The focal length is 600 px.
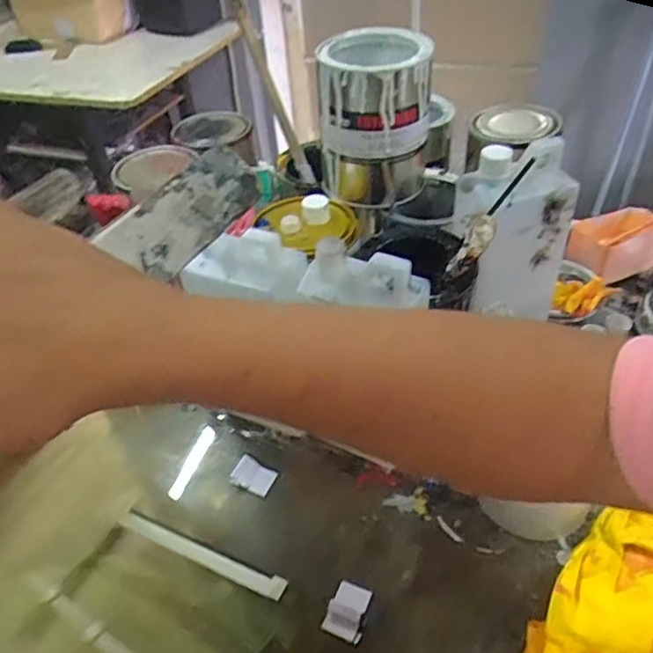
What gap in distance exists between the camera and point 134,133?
198.9 centimetres

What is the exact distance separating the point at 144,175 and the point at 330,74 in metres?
0.303

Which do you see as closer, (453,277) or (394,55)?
(453,277)

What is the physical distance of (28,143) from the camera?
69.28 inches

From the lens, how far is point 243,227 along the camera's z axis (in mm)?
612

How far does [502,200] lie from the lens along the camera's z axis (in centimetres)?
51.9

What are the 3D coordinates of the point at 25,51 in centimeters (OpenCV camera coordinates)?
(-91.5, -83.8, 182.2)

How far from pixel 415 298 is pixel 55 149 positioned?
5.202ft

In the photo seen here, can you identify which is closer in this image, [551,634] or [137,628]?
[551,634]

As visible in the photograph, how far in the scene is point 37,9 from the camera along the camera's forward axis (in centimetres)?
173.7

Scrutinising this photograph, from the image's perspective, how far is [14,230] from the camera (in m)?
0.227

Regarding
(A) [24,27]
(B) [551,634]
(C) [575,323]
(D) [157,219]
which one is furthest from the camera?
(A) [24,27]

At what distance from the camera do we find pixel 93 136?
1627mm

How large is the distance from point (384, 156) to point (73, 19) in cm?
164.9

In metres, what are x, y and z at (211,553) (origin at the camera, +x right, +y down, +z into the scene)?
(-0.099, 0.195, 0.514)

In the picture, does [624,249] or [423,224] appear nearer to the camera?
[423,224]

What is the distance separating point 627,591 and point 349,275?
0.310m

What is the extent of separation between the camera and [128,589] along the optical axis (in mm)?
526

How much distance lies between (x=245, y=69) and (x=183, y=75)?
358mm

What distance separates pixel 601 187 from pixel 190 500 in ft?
8.191

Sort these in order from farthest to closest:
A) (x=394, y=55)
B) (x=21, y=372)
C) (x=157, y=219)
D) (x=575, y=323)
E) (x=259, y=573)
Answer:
(x=575, y=323) > (x=394, y=55) > (x=259, y=573) > (x=157, y=219) > (x=21, y=372)

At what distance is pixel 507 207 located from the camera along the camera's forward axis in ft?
1.725

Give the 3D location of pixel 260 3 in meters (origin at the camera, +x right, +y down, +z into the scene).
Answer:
(-0.209, -1.026, 1.903)
